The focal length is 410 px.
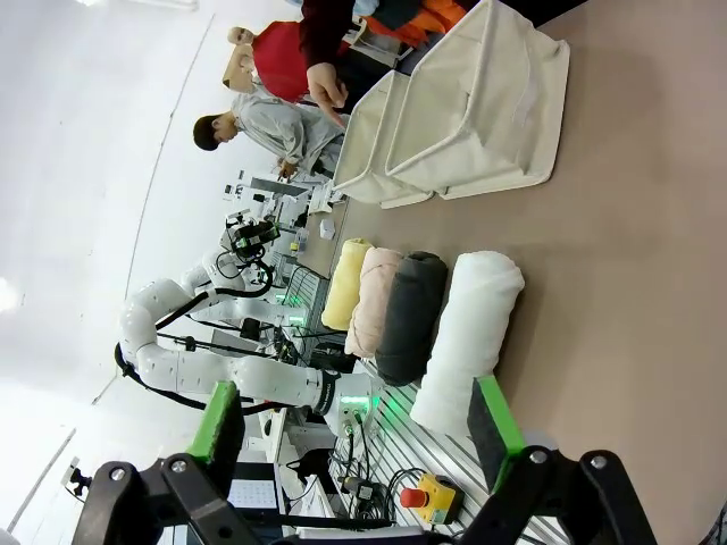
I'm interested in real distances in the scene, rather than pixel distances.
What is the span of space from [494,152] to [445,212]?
259 mm

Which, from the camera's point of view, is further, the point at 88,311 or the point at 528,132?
the point at 88,311

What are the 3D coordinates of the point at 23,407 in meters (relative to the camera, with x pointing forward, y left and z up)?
(3.163, 3.638, -1.346)

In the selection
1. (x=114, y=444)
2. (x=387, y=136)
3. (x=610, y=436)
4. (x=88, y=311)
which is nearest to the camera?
(x=610, y=436)

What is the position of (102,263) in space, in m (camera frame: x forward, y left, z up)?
(4.369, 3.214, 0.206)

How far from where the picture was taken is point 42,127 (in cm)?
377.6

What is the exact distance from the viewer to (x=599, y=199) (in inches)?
14.78

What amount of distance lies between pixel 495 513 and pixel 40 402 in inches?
197.42

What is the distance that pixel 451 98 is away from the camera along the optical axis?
681 millimetres

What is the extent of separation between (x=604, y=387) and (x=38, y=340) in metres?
5.786

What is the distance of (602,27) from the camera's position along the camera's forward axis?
38.7cm

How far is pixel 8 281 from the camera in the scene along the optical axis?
3835 mm

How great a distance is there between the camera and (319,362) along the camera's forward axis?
6.903 ft

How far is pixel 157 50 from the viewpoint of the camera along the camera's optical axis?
4.165 meters

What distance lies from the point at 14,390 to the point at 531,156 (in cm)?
523.2

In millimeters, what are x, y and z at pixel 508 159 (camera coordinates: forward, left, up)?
(440, -164, 139)

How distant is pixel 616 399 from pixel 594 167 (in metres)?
0.243

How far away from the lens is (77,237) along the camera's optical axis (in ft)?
13.762

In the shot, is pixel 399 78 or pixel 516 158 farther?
pixel 399 78

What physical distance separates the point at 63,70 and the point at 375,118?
529.3 cm

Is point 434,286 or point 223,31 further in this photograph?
point 223,31

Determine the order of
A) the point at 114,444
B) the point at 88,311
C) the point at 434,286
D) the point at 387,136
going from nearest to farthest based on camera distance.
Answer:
the point at 434,286 < the point at 387,136 < the point at 114,444 < the point at 88,311

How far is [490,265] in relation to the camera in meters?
0.439
